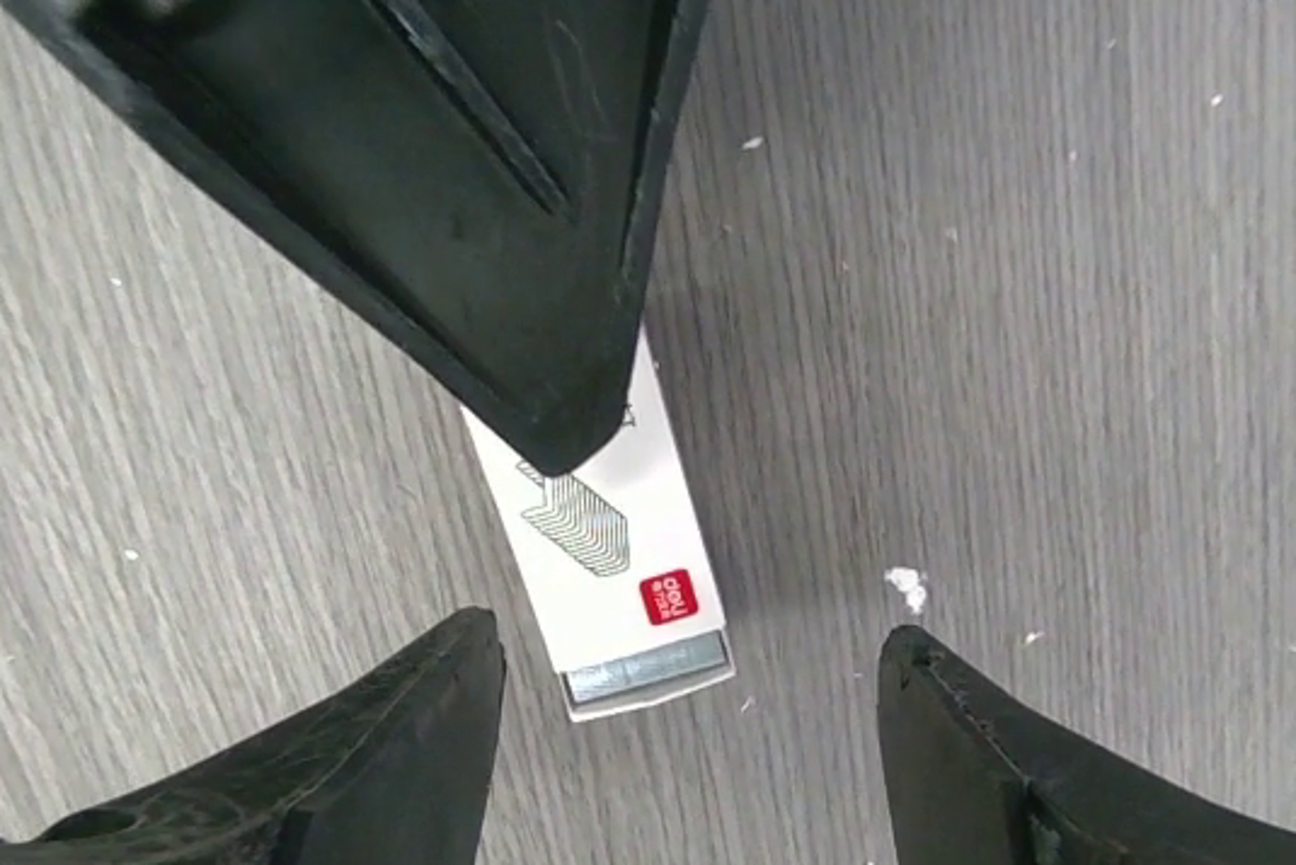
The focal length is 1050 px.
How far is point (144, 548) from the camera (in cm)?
17.8
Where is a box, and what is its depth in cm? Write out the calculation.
Pixel: (604, 526)
Edges: (519, 565), (691, 508)
Span in pixels = √((691 − 519)² + (565 − 508)²) = 181 px
Actual span ≈ 3.0 cm
Distance = focal length × actual span / span in pixels = 1050 × 3.0 / 181 = 17.4 cm
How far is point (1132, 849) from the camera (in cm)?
6.6
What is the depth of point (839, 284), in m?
0.176
